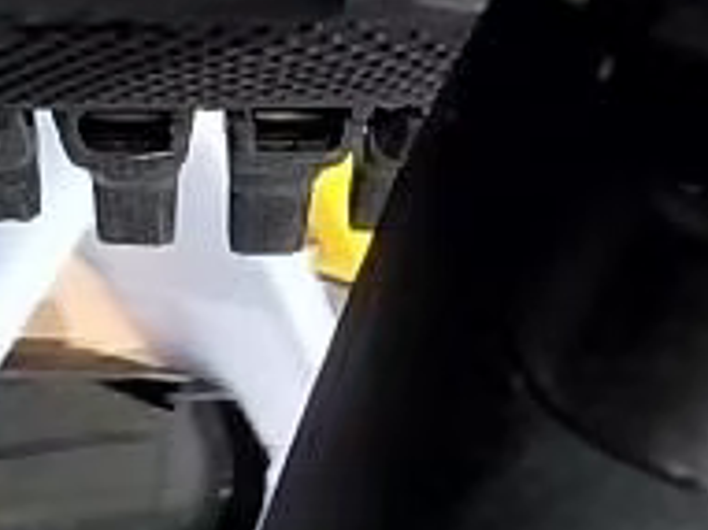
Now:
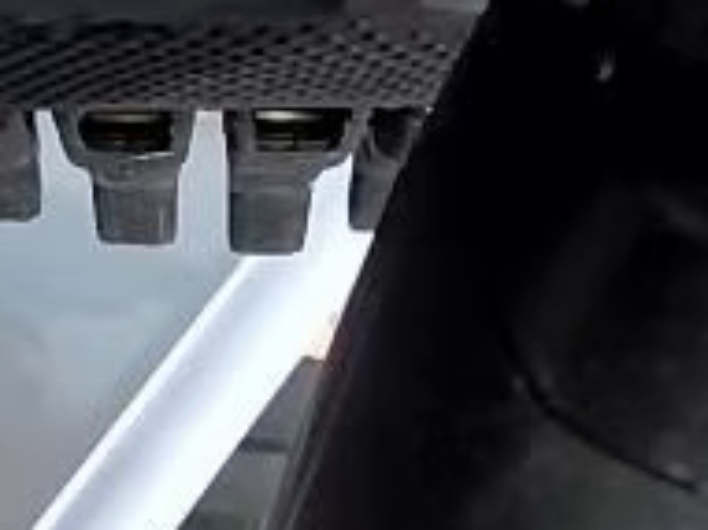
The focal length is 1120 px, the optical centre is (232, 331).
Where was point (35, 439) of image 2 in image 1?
out of view
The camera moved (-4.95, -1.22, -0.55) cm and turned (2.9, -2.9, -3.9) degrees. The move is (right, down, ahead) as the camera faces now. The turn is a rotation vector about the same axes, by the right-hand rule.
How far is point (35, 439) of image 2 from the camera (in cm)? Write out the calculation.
Match in image 1: out of view, so can't triangulate
Depth by eye ≈ 31.6 cm
